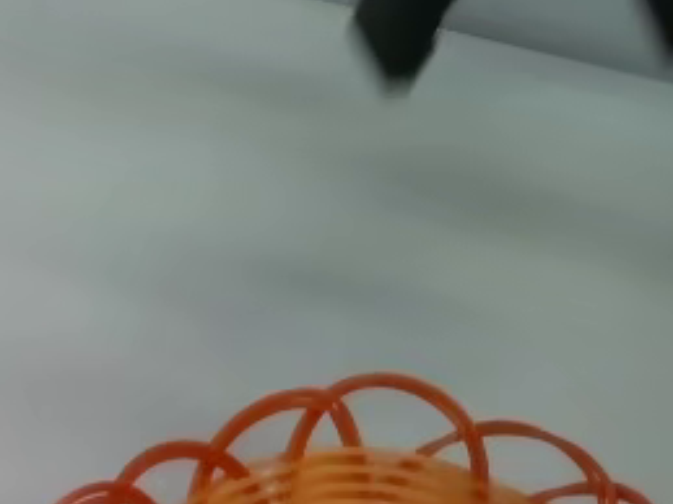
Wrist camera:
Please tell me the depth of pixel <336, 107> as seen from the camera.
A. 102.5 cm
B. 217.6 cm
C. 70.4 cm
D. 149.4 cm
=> C
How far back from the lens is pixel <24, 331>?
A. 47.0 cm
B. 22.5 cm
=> A
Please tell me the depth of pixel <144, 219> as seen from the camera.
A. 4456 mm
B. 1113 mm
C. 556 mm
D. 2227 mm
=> C
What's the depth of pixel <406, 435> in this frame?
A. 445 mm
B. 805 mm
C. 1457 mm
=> A
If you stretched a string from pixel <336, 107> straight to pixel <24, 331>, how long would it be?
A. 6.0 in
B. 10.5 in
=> B
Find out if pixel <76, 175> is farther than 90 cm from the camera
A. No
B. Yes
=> A
